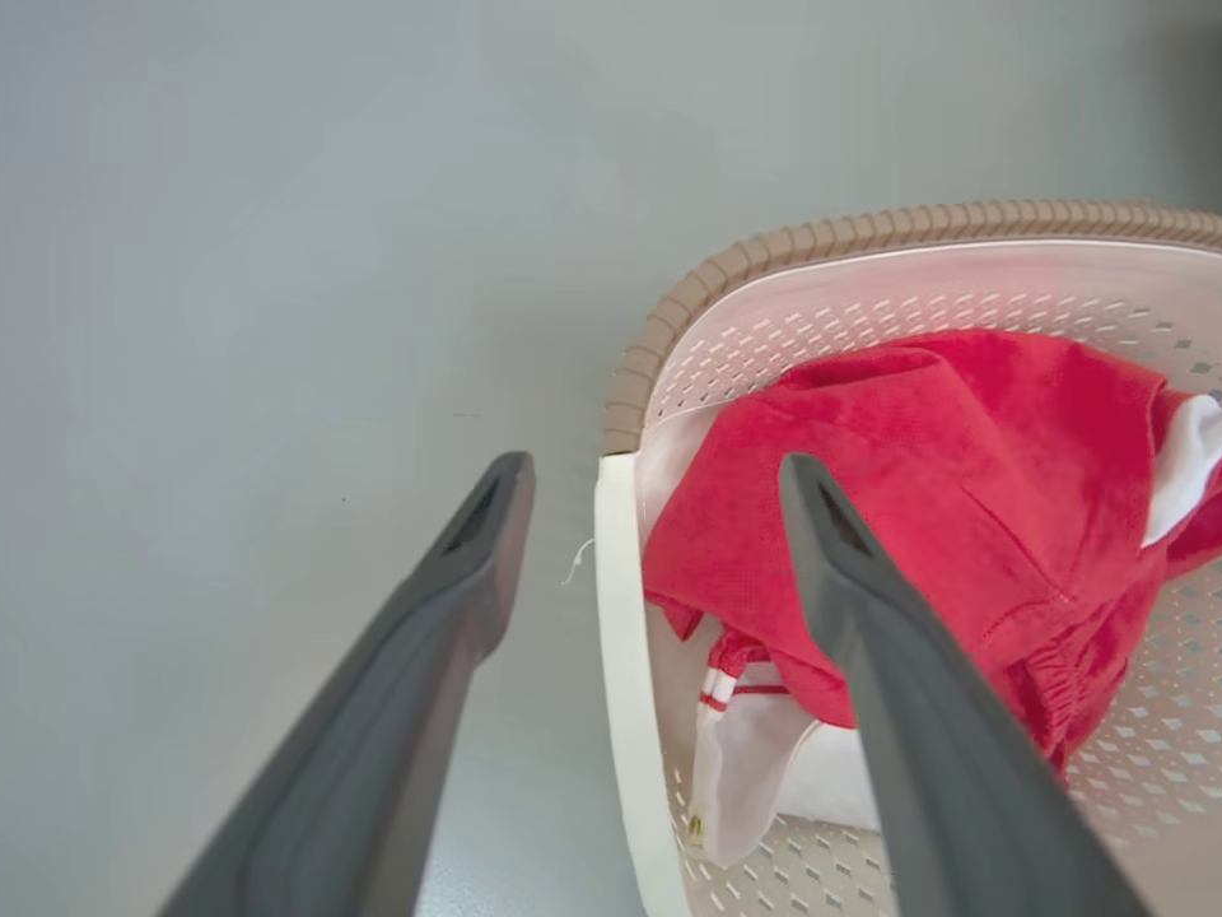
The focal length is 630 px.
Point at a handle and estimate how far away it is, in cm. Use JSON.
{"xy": [996, 851], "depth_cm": 5.3}
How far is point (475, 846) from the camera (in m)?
0.272
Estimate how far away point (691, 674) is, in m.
0.235
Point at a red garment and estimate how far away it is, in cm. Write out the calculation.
Pixel: (984, 434)
Edge pixels: (745, 396), (1141, 631)
Size in pixels = √((1141 - 745)² + (631 - 396)²) = 460 px
True size ≈ 16.5 cm
Distance = focal length · true size / size in pixels = 630 · 16.5 / 460 = 22.6 cm
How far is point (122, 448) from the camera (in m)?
0.261
